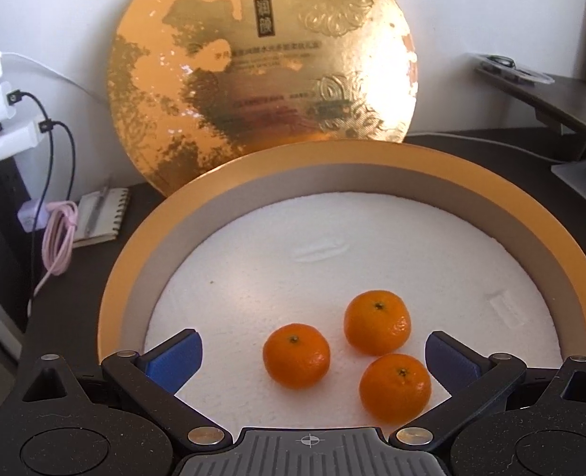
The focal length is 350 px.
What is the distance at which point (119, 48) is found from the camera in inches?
11.78

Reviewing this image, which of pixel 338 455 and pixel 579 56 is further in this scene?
pixel 579 56

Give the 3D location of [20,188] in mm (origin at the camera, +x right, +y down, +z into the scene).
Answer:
(-341, -64, 340)

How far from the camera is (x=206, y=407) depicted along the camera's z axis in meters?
0.213

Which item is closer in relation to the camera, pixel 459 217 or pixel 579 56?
pixel 459 217

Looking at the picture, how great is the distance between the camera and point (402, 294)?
27.7 centimetres

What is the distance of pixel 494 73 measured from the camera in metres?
0.445

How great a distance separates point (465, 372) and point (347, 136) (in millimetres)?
332

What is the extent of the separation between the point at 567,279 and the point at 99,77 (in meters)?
0.544

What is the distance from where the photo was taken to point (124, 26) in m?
0.292

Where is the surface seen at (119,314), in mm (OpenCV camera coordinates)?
(-120, 52, 219)

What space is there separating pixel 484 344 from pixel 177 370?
22.3cm

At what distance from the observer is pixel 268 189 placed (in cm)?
36.0

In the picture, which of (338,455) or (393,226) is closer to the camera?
(338,455)

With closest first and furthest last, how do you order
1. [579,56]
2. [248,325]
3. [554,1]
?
[248,325]
[554,1]
[579,56]

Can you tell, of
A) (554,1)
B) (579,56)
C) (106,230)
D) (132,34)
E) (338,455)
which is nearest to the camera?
(338,455)

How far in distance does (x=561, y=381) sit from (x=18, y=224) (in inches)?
19.57

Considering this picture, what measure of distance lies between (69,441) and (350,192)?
1.184ft

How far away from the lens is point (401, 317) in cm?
22.1

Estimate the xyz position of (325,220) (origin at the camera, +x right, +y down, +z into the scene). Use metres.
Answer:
(0.032, -0.018, 0.352)

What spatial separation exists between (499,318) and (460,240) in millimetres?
94

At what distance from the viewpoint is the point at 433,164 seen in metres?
0.336

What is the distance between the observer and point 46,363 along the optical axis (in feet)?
0.260
